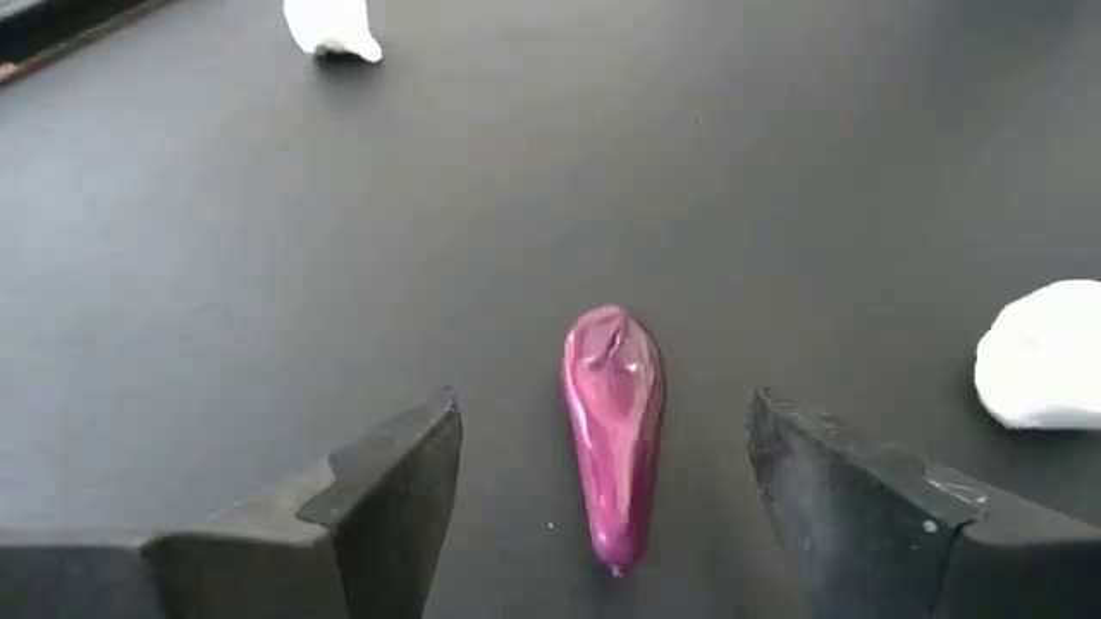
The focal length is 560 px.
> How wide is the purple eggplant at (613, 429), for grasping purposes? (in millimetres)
19mm
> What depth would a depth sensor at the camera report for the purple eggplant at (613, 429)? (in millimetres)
115mm
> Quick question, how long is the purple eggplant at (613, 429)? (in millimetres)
56mm
